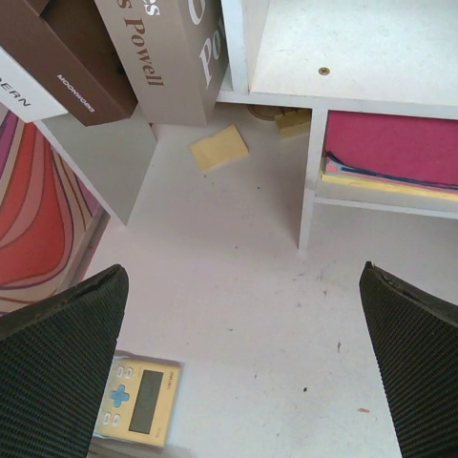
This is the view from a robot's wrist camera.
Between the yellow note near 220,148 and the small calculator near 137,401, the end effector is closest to the small calculator.
